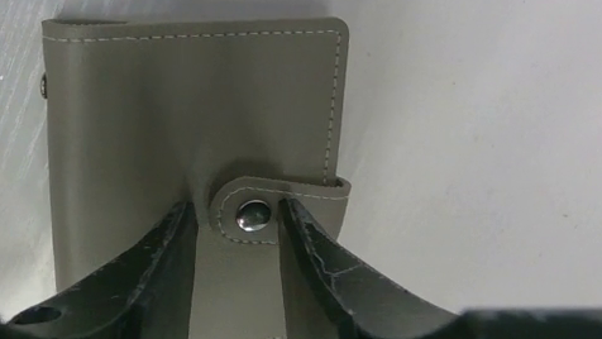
[INFO] the grey fold-over wallet near (x=196, y=106) sideways correction: 0.01 m left
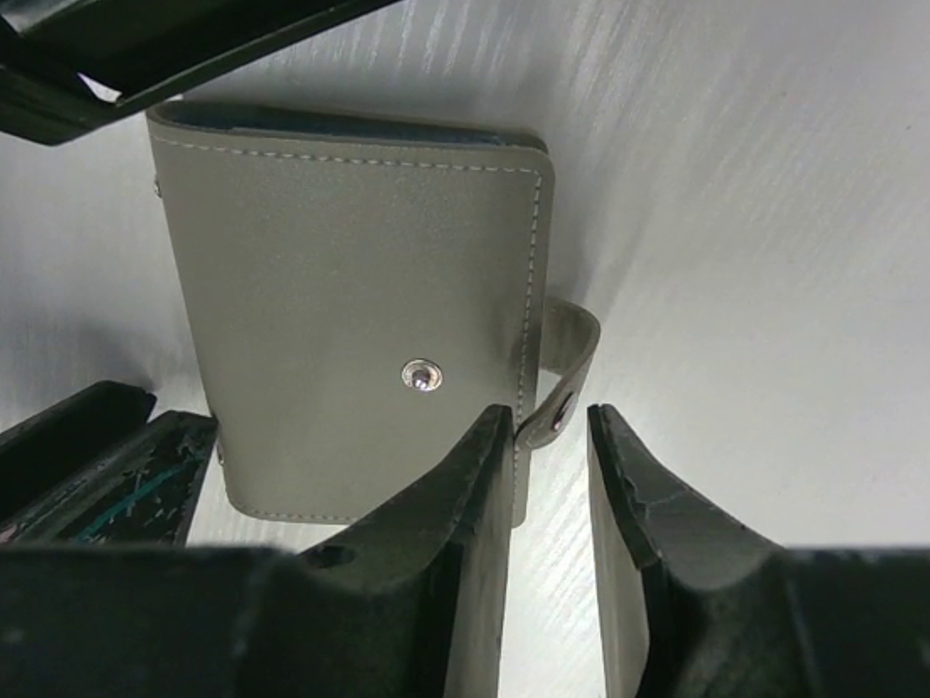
[INFO] the wallet near (x=359, y=224) sideways correction: 0.04 m left
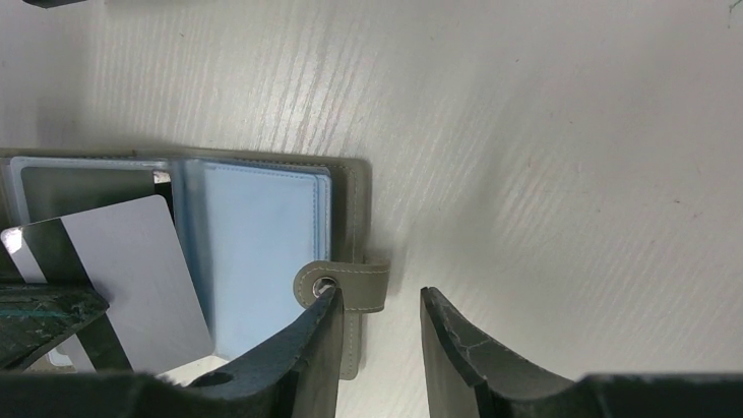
[INFO] the wallet near (x=197, y=172) sideways correction: 0.08 m left
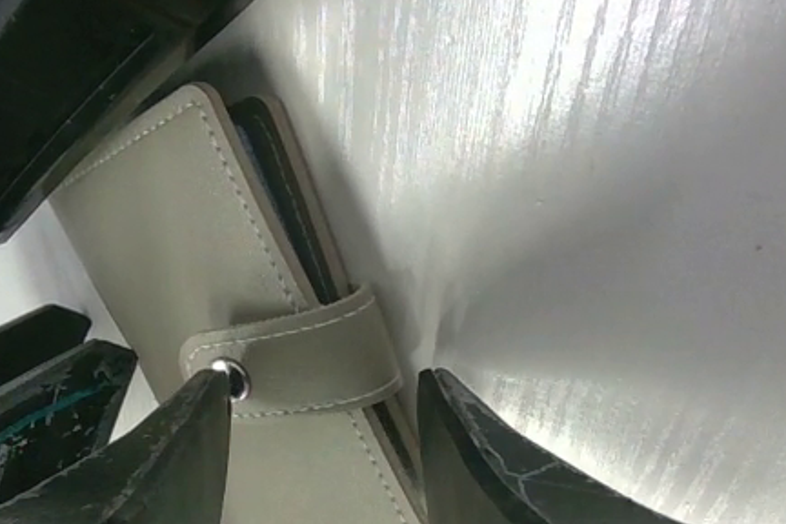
[INFO] the wallet near (x=195, y=226) sideways correction: 0.03 m left
